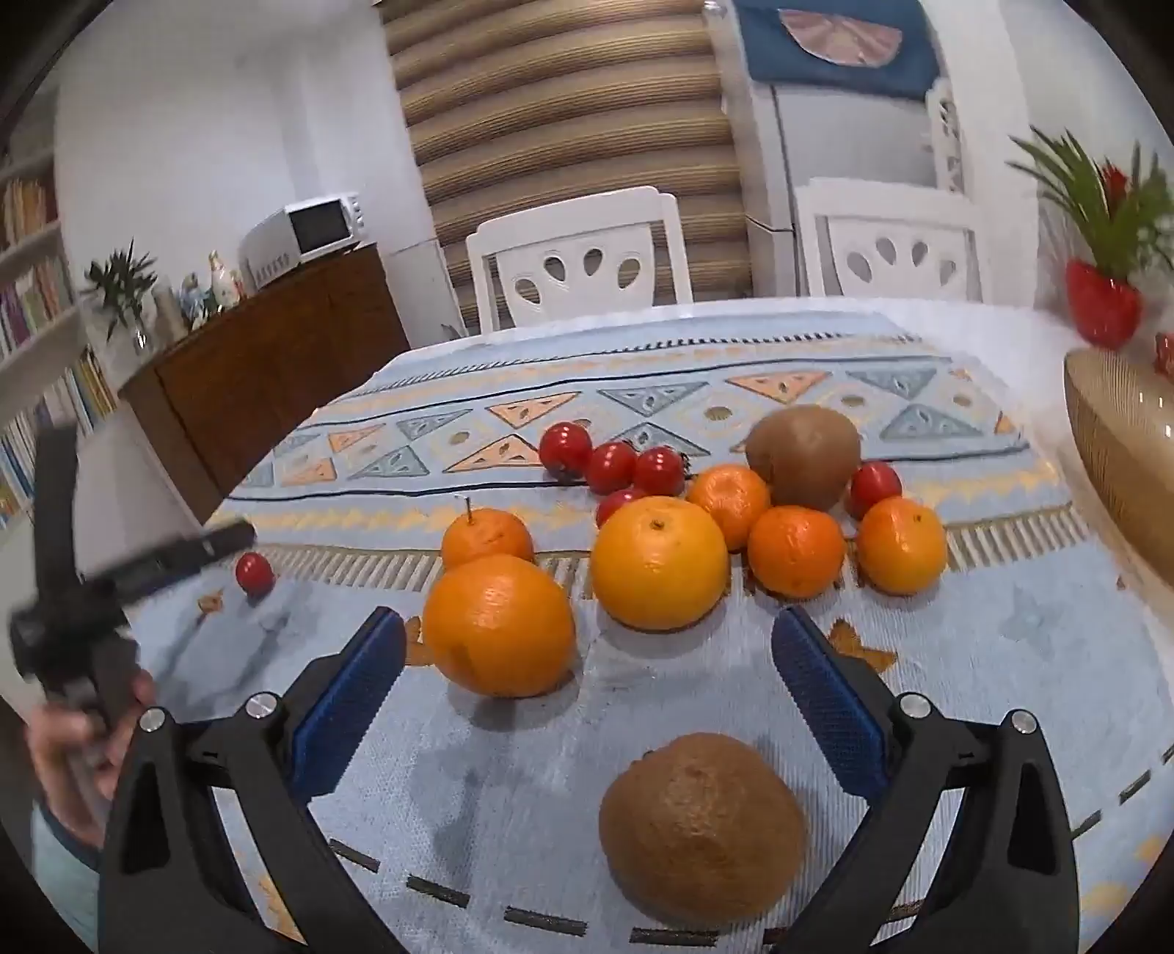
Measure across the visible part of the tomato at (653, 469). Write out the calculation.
Real size: about 2.8 cm
Opposite edges: (635, 467), (685, 473)
Size in pixels = sqrt((685 - 635)^2 + (473 - 467)^2) = 50 px
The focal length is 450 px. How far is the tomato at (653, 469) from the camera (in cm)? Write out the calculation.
Depth = focal length * real size / size in pixels = 450 * 2.8 / 50 = 25.2 cm
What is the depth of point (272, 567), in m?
0.269
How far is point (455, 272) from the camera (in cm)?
178.8
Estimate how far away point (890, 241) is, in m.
0.527
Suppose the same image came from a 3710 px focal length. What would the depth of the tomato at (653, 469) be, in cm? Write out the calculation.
Depth = focal length * real size / size in pixels = 3710 * 2.8 / 50 = 207.8 cm
